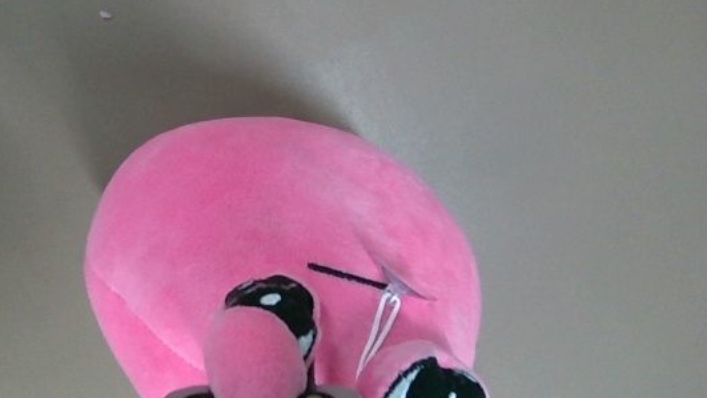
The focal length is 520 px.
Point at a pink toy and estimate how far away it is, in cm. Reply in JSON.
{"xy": [265, 246], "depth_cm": 22.4}
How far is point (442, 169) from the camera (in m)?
0.370
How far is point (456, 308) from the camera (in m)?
0.260
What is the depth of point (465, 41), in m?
0.354
